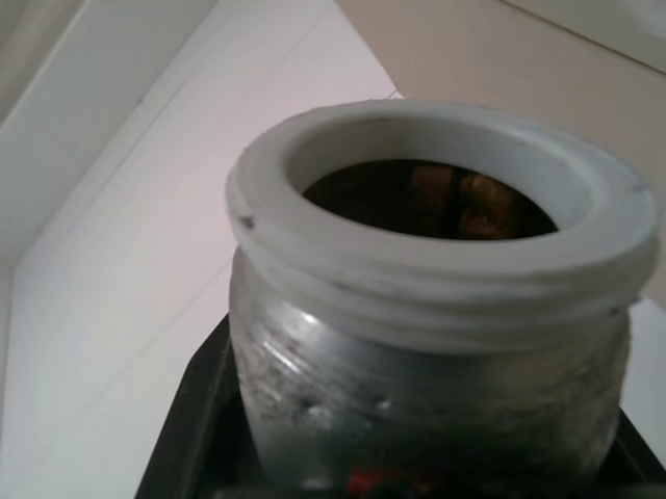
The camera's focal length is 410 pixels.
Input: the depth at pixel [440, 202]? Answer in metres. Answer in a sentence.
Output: From the viewpoint of this photo, pixel [440, 202] is 0.070 m away.
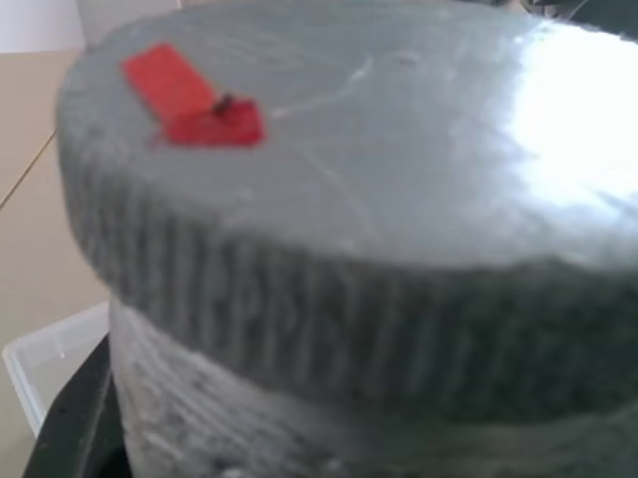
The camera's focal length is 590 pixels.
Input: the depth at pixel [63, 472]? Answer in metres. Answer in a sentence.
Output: From the viewpoint of this photo, pixel [63, 472] is 0.062 m away.
